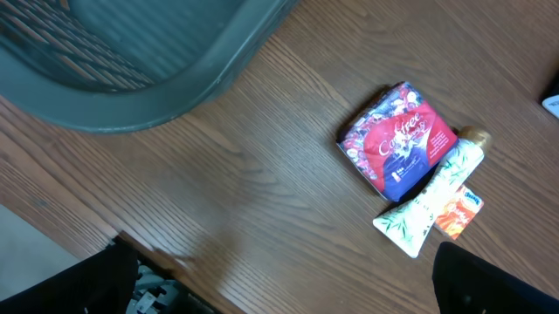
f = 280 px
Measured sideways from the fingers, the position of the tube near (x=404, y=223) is 0.18 m to the right.
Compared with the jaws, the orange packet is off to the right.
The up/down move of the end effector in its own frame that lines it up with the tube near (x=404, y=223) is 0.19 m down.
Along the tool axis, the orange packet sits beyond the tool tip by 0.28 m.
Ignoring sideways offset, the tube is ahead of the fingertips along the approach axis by 0.25 m.
